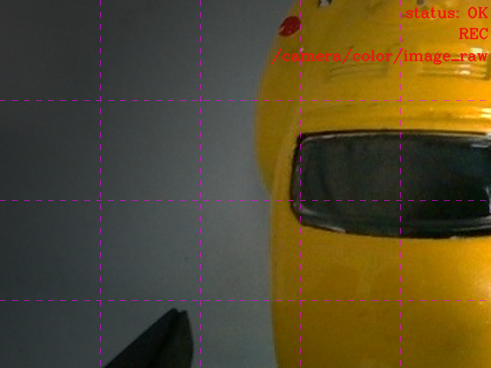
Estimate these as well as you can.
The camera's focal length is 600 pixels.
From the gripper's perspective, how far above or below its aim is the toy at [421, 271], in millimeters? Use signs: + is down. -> -28
